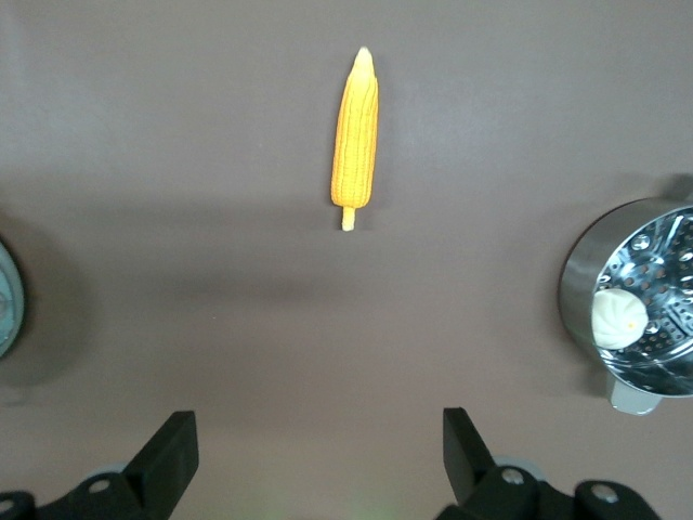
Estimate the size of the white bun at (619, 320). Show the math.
True size ≈ 7.6 cm
Endpoints: (619, 289), (619, 349)
Size in pixels = 349 - 289 = 60 px
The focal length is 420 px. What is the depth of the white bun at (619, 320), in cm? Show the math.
Distance from the camera = focal length · true size / size in pixels = 420 · 7.6 / 60 = 53.2 cm
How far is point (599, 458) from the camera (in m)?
0.619
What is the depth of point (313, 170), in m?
0.527
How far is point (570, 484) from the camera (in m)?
0.631
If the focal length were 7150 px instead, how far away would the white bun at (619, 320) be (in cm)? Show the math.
Distance from the camera = focal length · true size / size in pixels = 7150 · 7.6 / 60 = 905.7 cm
